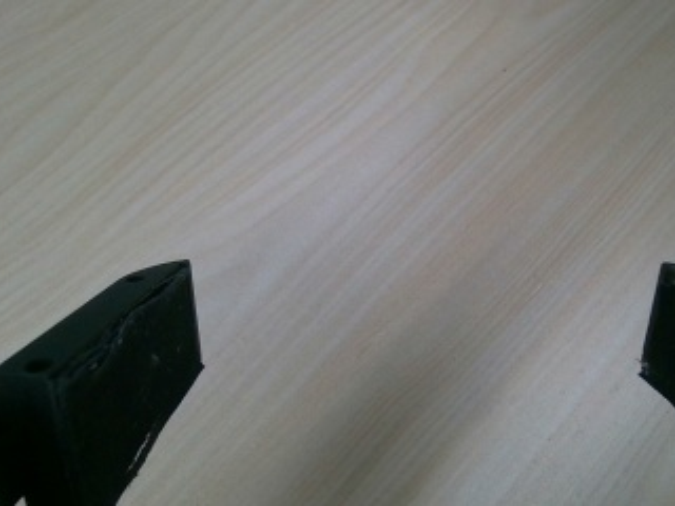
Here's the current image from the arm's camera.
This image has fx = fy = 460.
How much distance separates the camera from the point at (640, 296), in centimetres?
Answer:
18.2 cm
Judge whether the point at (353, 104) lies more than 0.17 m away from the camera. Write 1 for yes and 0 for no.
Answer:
1
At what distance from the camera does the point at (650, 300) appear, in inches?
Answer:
7.1 in
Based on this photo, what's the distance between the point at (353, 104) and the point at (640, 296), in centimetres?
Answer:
15.7 cm
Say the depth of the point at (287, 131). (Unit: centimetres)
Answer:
22.1 cm
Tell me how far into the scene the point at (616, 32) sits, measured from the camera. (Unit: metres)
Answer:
0.234 m
